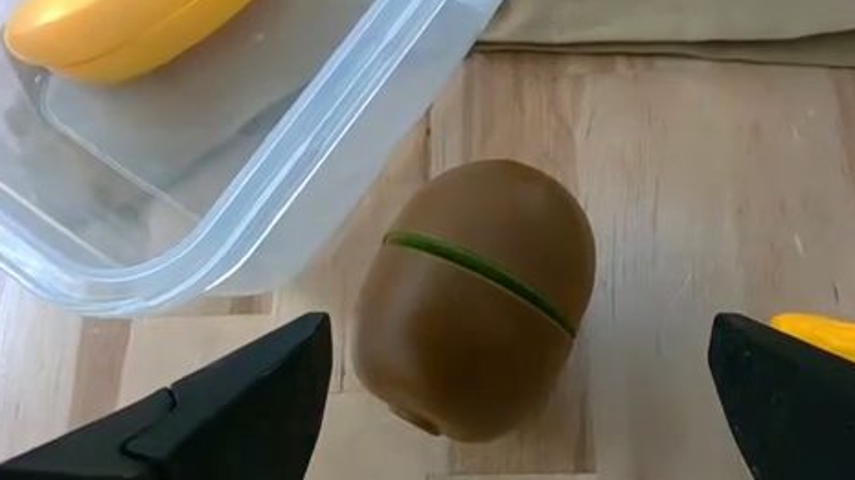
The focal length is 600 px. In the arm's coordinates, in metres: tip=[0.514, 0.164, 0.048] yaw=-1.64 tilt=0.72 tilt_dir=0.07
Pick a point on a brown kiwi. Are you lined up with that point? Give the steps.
Brown kiwi: pixel (477, 300)
Going straight down, the gripper lands at: (538, 360)
Gap right in the picture: about -0.012 m
Gap up in the picture: about 0.011 m
Picture right, in the arm's axes = (cos(yaw), sin(yaw)) = (cos(-1.64), sin(-1.64)) = (-0.069, -0.998)
Picture up, in the arm's axes = (-sin(yaw), cos(yaw)) = (0.998, -0.069)
Move = gap right * picture right + gap up * picture up = -0.012 * (-0.069, -0.998) + 0.011 * (0.998, -0.069) = (0.012, 0.011) m
Target = tip + move = (0.514, 0.164) + (0.012, 0.011) = (0.526, 0.175) m
Distance to move = sqrt(0.012^2 + 0.011^2) = 0.016 m
Lined up (within 0.02 m)? 0.016 < 0.02, so yes
